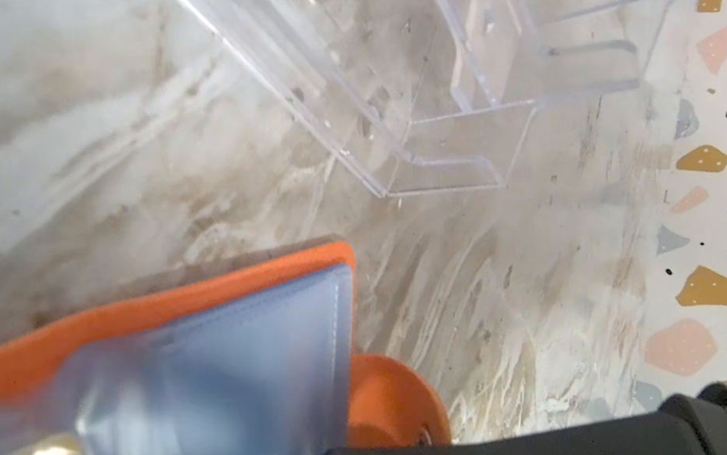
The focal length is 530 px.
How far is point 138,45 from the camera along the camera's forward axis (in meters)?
0.080

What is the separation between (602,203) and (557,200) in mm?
92

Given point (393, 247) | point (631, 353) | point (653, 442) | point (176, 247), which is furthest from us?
point (631, 353)

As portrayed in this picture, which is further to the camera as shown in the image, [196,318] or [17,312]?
[196,318]

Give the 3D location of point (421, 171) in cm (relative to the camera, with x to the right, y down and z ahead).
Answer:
(1.6, -1.5, 16.0)

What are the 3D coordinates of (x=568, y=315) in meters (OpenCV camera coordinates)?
(0.114, 0.049, 0.326)

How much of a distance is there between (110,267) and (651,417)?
4.70 inches

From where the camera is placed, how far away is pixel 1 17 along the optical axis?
0.063 metres

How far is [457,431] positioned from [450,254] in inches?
2.77

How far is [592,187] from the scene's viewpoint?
326 millimetres

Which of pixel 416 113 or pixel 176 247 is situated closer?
pixel 176 247

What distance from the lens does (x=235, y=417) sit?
0.101 metres

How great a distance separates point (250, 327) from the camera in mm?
103

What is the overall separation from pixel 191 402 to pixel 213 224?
0.031 metres

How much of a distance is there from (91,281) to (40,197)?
0.049 feet

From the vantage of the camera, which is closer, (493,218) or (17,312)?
(17,312)

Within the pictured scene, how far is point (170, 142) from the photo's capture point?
8.7 centimetres

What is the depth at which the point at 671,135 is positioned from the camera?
52.7cm

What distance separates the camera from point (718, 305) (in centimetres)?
60.8

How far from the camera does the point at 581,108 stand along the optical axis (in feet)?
0.949

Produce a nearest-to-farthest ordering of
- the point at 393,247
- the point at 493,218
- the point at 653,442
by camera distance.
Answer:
1. the point at 653,442
2. the point at 393,247
3. the point at 493,218

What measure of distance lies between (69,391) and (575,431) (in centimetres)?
10.7

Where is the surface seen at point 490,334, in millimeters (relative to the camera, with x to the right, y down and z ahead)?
(50, 42, 226)
